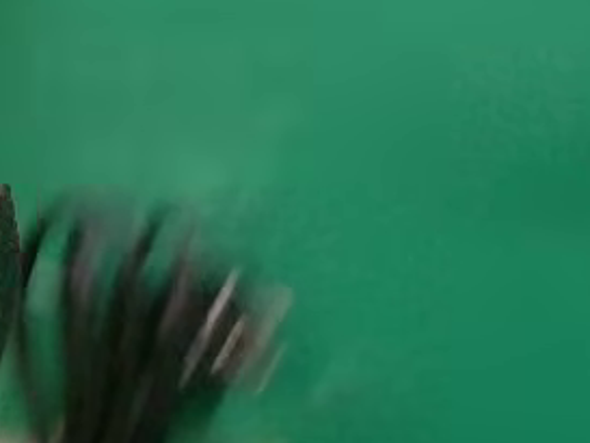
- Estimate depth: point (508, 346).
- 28.2 centimetres
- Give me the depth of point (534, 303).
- 28.3 centimetres
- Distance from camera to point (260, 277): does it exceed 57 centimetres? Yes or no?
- No
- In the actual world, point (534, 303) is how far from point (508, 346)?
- 1.5 centimetres
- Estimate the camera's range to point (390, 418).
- 28.5 centimetres
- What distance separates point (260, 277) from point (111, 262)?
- 4.8 centimetres
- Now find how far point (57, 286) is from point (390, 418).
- 11.1 centimetres
